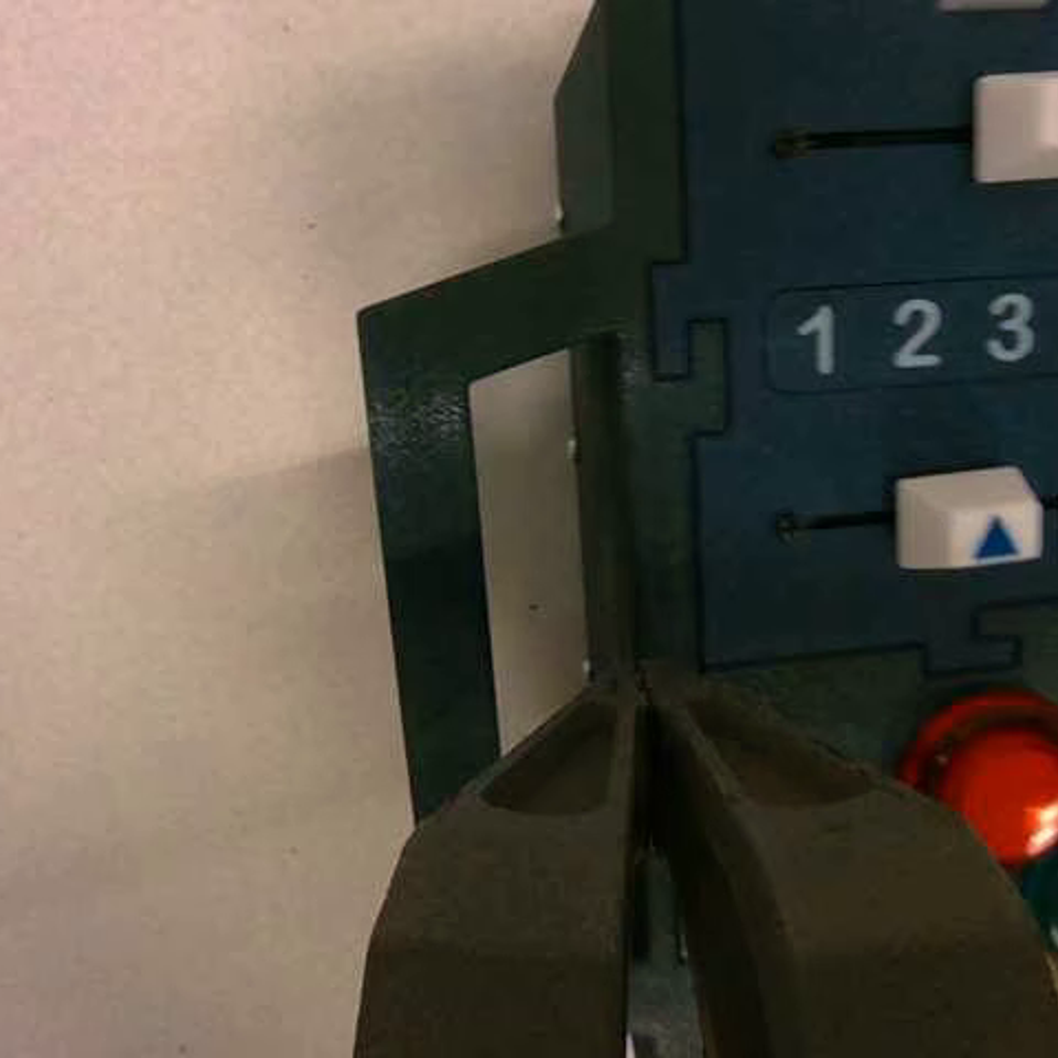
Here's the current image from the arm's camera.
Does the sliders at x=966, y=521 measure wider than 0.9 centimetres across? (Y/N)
Y

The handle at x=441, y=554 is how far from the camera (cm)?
around 14.4 centimetres

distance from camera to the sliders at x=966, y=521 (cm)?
around 13.6 centimetres

